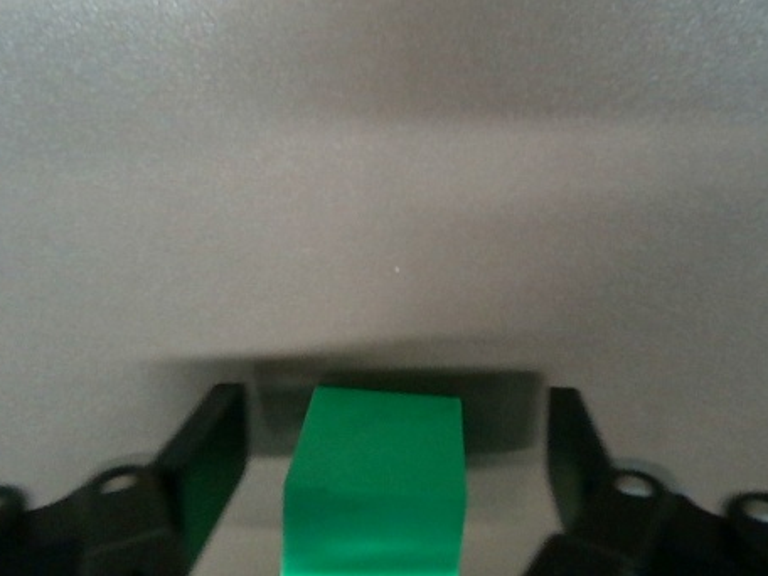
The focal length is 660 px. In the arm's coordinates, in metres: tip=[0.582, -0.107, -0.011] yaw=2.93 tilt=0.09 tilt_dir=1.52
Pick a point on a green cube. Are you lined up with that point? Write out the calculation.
Green cube: at (378, 489)
Spot straight below the gripper: (397, 439)
Offset right in the image ≈ -0.002 m
Offset up in the image ≈ 0.013 m, after correcting for the viewing angle (in raw pixels, the point is below the landing spot)
Image right, in the arm's axes = (cos(yaw), sin(yaw)) = (cos(2.93), sin(2.93)) = (-0.978, 0.210)
Image up, in the arm's axes = (-sin(yaw), cos(yaw)) = (-0.210, -0.978)
Move = offset right × image right + offset up × image up = -0.002 × (-0.978, 0.210) + 0.013 × (-0.210, -0.978) = (-0.001, -0.013) m
Goal = tip + move = (0.582, -0.107) + (-0.001, -0.013) = (0.581, -0.120) m
Length of the move = √((-0.001)² + (-0.013)²) = 0.013 m
Lined up (within 0.02 m)? 0.013 < 0.02, so yes
